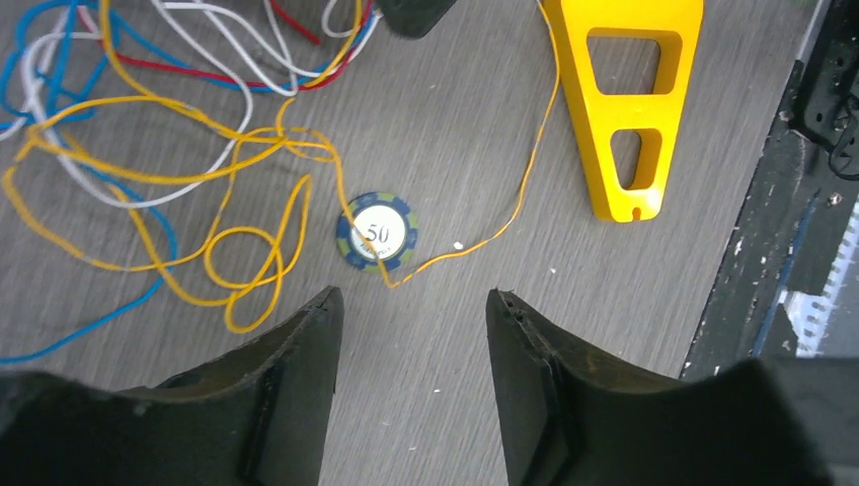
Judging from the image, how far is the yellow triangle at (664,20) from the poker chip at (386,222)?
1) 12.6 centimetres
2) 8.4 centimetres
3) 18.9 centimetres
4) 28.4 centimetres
3)
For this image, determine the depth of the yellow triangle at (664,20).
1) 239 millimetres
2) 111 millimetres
1)
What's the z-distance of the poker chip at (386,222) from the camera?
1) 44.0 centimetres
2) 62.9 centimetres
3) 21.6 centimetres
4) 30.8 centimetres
3)
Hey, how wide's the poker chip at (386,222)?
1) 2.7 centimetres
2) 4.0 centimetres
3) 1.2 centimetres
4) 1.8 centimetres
2)
